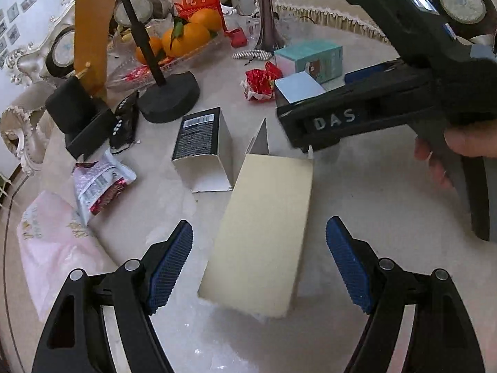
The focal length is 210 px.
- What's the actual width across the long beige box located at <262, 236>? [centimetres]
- around 4.6 centimetres
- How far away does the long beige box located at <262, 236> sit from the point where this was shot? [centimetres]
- around 10.5 centimetres
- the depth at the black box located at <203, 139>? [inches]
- around 6.6 inches
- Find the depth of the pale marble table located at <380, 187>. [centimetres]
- around 16.0 centimetres
